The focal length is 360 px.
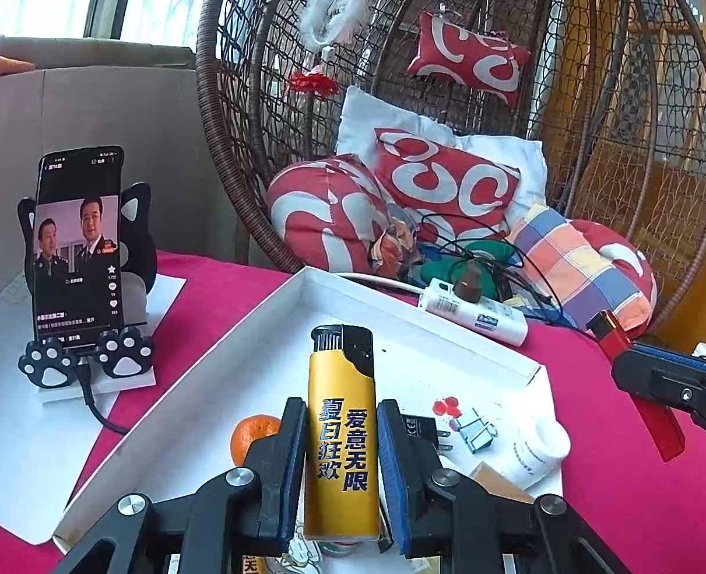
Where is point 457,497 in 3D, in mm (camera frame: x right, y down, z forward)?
(24, 47, 68)

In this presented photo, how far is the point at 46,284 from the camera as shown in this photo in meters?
0.184

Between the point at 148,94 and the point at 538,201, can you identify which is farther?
the point at 538,201

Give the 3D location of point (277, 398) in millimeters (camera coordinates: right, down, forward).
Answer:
(-55, 80, 249)

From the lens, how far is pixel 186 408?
0.201 meters

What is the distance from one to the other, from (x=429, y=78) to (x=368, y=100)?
0.716 feet

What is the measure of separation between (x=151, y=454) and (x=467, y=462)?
0.219 m

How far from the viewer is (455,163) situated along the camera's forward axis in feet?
2.605

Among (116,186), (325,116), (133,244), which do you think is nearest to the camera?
(116,186)

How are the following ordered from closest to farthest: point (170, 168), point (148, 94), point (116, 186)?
1. point (116, 186)
2. point (148, 94)
3. point (170, 168)

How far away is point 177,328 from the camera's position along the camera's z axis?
0.289 metres

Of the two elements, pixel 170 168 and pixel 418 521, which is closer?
pixel 418 521

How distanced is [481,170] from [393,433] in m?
0.835

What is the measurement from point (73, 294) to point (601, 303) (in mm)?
675

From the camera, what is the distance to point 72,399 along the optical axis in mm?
193

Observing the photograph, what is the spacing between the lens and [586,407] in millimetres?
320

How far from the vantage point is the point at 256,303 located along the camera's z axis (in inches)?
13.62

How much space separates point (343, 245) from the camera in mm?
422

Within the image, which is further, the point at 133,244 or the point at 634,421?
the point at 634,421

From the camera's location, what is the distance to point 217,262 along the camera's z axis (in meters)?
0.389

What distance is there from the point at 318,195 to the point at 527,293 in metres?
0.405

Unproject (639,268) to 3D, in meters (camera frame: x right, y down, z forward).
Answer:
(0.494, -0.048, 0.473)

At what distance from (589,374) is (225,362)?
41.9cm
